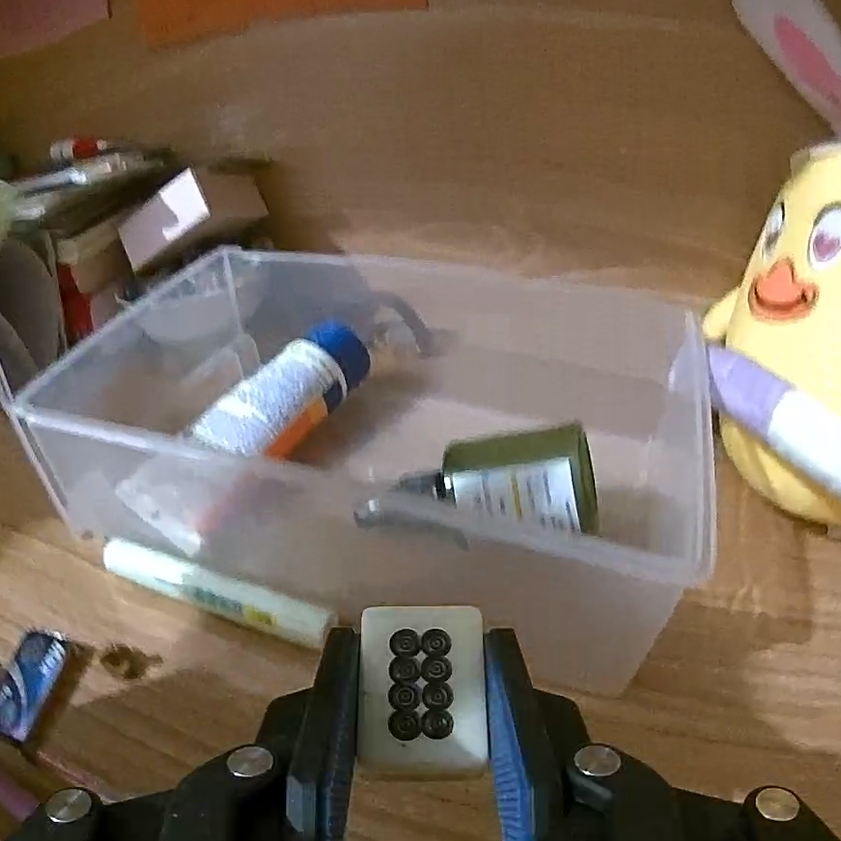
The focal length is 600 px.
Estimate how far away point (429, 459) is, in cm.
28.5
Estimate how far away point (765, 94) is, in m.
0.222
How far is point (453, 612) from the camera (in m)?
0.117
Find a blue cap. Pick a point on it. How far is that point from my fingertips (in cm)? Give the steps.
Where the fingertips would meet: pixel (420, 667), depth ≈ 12.9 cm
Blue cap: pixel (330, 337), depth ≈ 28.9 cm
Ahead = object depth - fingertip depth = 28.9 - 12.9 = 16.0 cm
Right of the fingertips ≈ -4.3 cm
Down from the fingertips ≈ -11.9 cm
Straight-line distance = √(ahead² + right² + down²) = √(16.0² + (-4.3)² + (-11.9)²) = 20.4 cm
